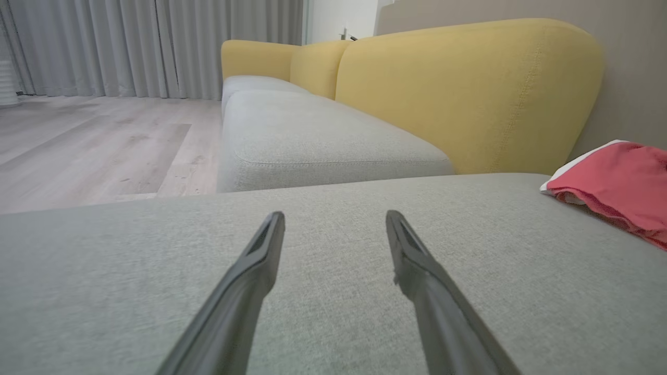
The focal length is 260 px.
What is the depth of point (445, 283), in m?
0.070
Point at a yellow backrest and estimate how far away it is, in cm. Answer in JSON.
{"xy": [487, 86], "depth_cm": 60.8}
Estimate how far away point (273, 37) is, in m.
3.060
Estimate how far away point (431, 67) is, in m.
0.774
